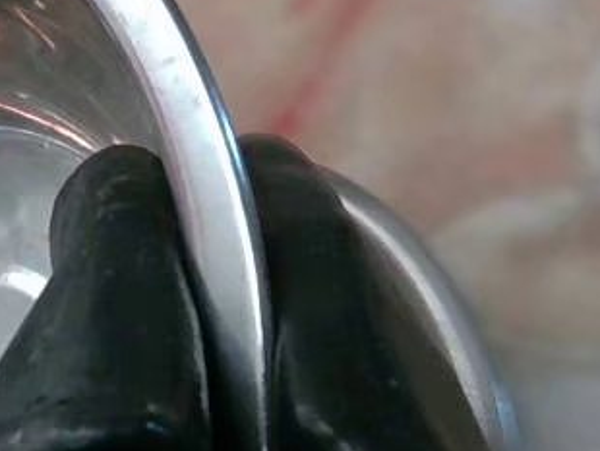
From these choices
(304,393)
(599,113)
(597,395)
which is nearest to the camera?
(304,393)

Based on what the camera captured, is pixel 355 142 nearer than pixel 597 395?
No

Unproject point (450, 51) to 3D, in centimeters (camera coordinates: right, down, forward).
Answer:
(4.2, -4.9, 23.8)

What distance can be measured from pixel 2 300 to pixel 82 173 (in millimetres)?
62

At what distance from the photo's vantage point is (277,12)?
281mm

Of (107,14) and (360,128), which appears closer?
(107,14)

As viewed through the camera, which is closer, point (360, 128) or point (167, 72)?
point (167, 72)

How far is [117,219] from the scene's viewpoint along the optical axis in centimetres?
6.6

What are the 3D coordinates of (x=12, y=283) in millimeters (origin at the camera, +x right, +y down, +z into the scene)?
(-49, 10, 128)

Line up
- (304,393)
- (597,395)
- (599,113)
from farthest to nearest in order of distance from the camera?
(599,113), (597,395), (304,393)

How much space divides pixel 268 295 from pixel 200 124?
16 millimetres

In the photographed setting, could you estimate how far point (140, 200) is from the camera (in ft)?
0.225

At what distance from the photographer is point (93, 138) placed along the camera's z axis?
118 millimetres

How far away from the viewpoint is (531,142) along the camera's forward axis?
20.4 cm

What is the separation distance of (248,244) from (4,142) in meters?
0.081

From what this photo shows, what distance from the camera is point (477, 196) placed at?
0.657 ft

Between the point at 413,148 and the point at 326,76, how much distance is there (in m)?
0.050

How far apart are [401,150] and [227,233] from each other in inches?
6.42

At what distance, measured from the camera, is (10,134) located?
12.8cm

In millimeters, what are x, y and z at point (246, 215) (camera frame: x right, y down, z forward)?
(-4, -1, 64)

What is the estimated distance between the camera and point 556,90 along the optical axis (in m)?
0.211

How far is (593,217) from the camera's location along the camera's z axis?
0.597 ft
